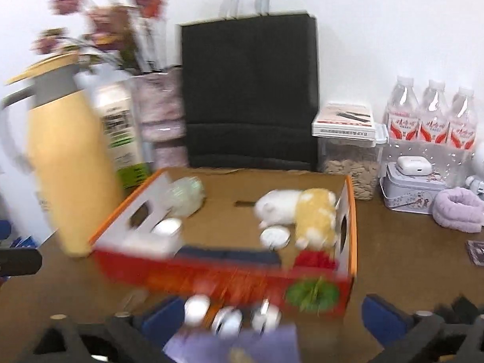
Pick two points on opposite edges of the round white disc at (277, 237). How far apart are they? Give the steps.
Physical size ~ 4.3 cm
Edge pixels: (259, 237), (290, 237)
Size in pixels = 290 - 259 = 31 px
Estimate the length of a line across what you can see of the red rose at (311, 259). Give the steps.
Physical size ~ 4.7 cm
Edge pixels: (295, 258), (335, 261)
Size in pixels = sqrt((335 - 295)**2 + (261 - 258)**2) = 40 px
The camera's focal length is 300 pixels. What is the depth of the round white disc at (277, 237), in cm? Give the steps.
Distance = focal length * physical size / size in pixels = 300 * 4.3 / 31 = 41.6 cm
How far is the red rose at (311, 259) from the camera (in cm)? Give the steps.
Distance = focal length * physical size / size in pixels = 300 * 4.7 / 40 = 35.2 cm
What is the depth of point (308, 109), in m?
0.446
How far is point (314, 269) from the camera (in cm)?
33.1
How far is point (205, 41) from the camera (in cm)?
42.8
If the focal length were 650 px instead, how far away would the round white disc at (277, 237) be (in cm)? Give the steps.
Distance = focal length * physical size / size in pixels = 650 * 4.3 / 31 = 90.2 cm
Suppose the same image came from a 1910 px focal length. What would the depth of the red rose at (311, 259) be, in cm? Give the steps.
Distance = focal length * physical size / size in pixels = 1910 * 4.7 / 40 = 224.4 cm
